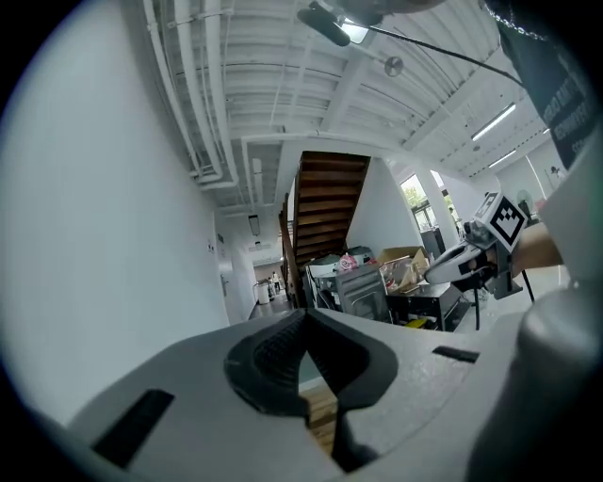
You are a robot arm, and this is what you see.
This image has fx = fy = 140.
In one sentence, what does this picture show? It shows a gripper's view of a white-walled room with a wooden staircase, a cluster of stored items, and a person on the right with a handheld device.
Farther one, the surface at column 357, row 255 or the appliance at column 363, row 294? The surface at column 357, row 255.
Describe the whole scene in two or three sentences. A wide fisheye view shows a bright indoor space with white walls and a white ceiling with exposed pipes. A brown staircase rises in the middle, with a cardboard box and other items gathered near it. Dark gripper jaws are in the foreground, and on the right someone's arm is beside a device with a black-and-white square marker.
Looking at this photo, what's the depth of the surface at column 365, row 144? About 167 centimetres.
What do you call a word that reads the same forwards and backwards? A palindrome
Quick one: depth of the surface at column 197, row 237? About 137 centimetres.
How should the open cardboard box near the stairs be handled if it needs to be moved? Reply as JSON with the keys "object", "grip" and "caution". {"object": "open cardboard box", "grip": "support it from underneath with two hands or two grippers", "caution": "keep it upright so nothing falls out, and avoid pulling on the flaps"}
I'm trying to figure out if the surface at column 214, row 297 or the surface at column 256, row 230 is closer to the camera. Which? The surface at column 214, row 297.
